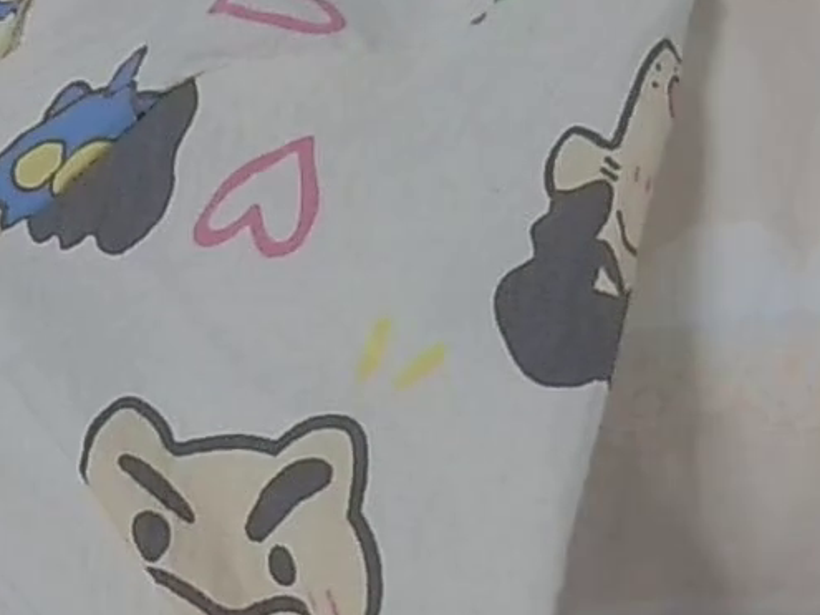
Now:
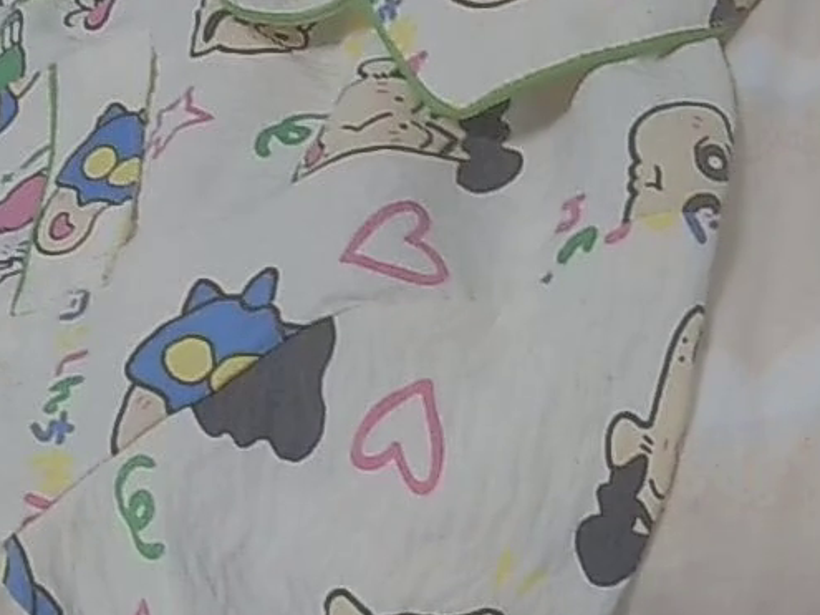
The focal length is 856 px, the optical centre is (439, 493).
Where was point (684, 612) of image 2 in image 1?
[698, 548]
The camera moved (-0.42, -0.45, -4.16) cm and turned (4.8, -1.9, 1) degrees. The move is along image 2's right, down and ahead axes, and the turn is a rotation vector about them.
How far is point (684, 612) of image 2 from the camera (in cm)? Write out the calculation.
Match in image 1: (698, 548)
Lens distortion: small
Corrected for the turn = (698, 548) rotated by (-4.8, 1.9, -1) degrees = (733, 617)
Disparity in x = 733 - 684 = 49 px
Pixels from centre = 733 - 439 = 294 px
Depth = (focal length * move right - pixels from centre * move ahead) / disparity = (856 * (-0.42) - 294 * (-4.16)) / 49 = (-359.52 - (-1223.04)) / 49 = 863.52 / 49 = 17.6 cm
